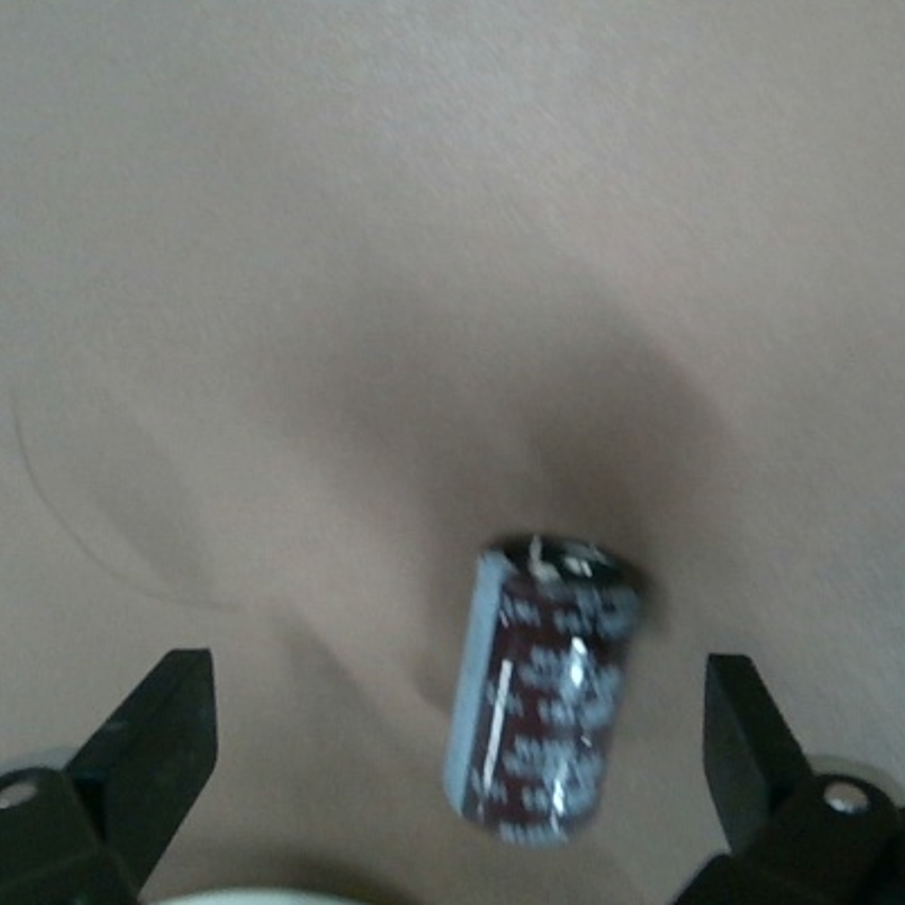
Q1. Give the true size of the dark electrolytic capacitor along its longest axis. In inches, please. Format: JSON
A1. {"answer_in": 2.1}

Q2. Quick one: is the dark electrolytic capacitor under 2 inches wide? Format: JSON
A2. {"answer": true}

